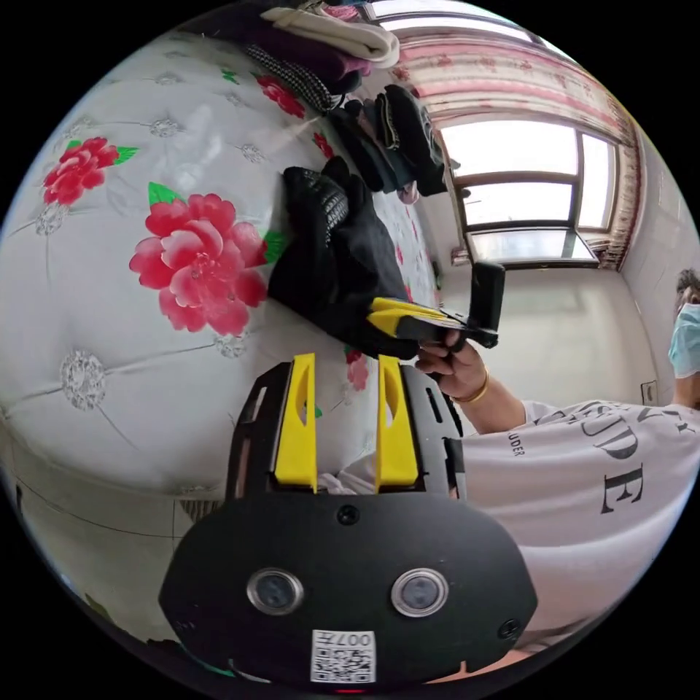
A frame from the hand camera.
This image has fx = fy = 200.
Give the depth of point column 478, row 211 relative to the camera. Give it in millimetres. Format: JSON
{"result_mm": 1443}
Which object, point column 512, row 222 or point column 335, row 389, has more distance to the camera? Format: JSON
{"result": "point column 512, row 222"}
Estimate depth: point column 359, row 411. Give it in millimetres. Format: JSON
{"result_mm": 290}
Identify whichever of point column 441, row 329 and point column 279, row 401 lies farther from the camera. Format: JSON
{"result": "point column 441, row 329"}
Camera distance of point column 401, row 438? Give it in millimetres. Format: JSON
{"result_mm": 73}
